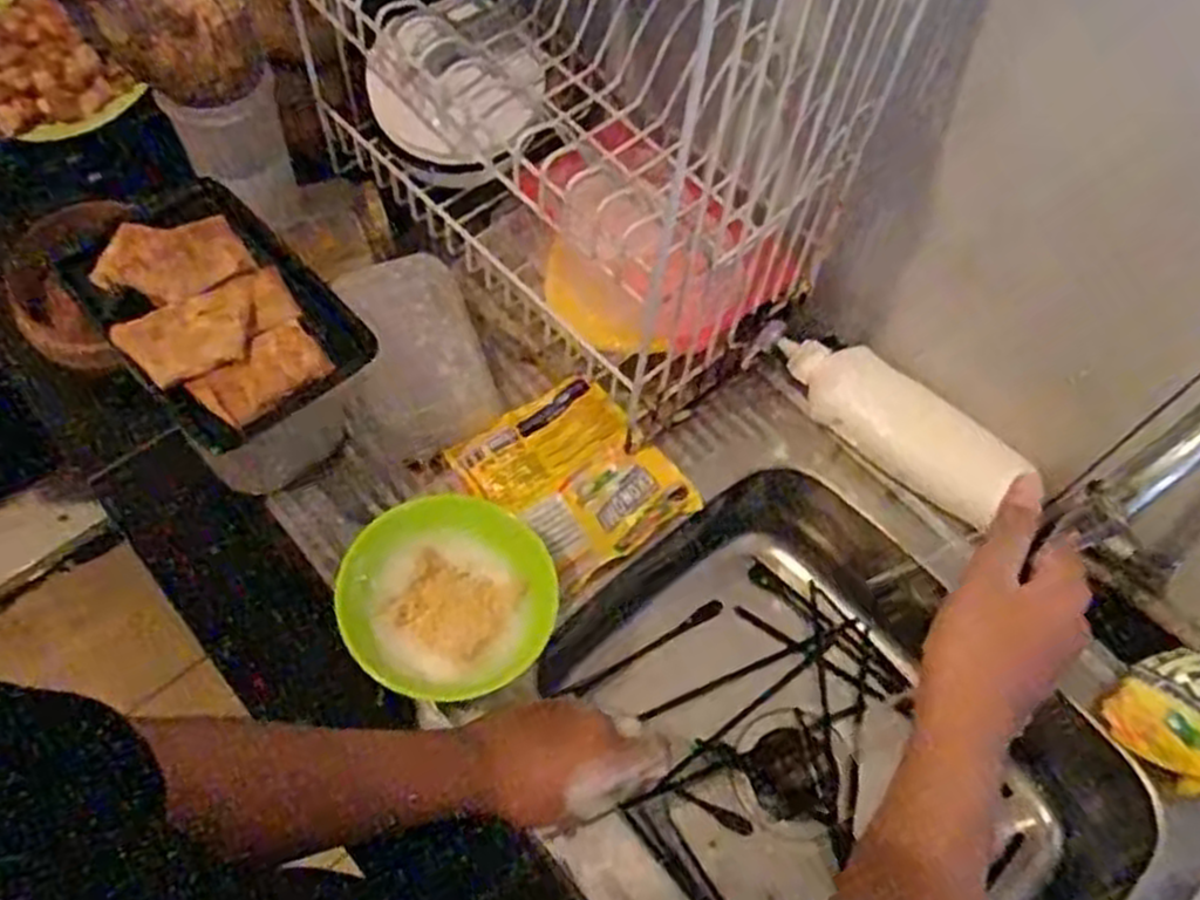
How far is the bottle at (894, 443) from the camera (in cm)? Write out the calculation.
Edges: (778, 343), (1004, 498)
Real size ≈ 23.1 cm
Apparent size = sqrt((1004 - 778)^2 + (498 - 343)^2) = 274 px
Focal length ≈ 910 px
Distance = focal length * real size / apparent size = 910 * 23.1 / 274 = 76.7 cm
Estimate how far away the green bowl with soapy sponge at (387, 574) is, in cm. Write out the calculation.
Edges: (333, 598), (559, 598)
Real size ≈ 16.8 cm
Apparent size = 559 - 333 = 226 px
Distance = focal length * real size / apparent size = 910 * 16.8 / 226 = 67.6 cm
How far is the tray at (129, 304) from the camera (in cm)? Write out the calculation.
Edges: (141, 206), (300, 409)
Real size ≈ 17.7 cm
Apparent size = sqrt((300 - 141)^2 + (409 - 206)^2) = 258 px
Distance = focal length * real size / apparent size = 910 * 17.7 / 258 = 62.4 cm
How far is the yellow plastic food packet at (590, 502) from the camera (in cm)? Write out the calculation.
Edges: (520, 406), (627, 557)
Real size ≈ 15.6 cm
Apparent size = sqrt((627 - 520)^2 + (557 - 406)^2) = 185 px
Distance = focal length * real size / apparent size = 910 * 15.6 / 185 = 76.7 cm
